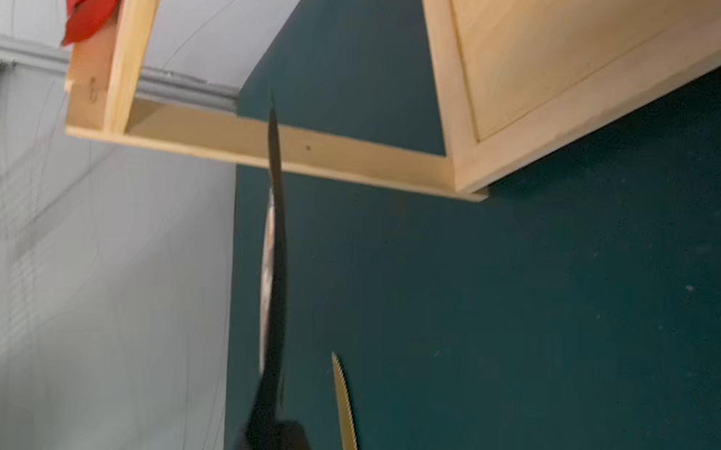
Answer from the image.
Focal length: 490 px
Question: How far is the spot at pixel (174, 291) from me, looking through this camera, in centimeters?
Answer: 68.5 cm or so.

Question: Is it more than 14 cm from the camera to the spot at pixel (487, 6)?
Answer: Yes.

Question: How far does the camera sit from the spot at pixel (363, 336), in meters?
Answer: 0.390 m from the camera.

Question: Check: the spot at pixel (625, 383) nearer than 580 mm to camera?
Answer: Yes.

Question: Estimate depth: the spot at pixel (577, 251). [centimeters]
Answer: The camera is 25.7 cm from the spot at pixel (577, 251).

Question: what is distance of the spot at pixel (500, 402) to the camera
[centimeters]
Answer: 28.3 cm, roughly.

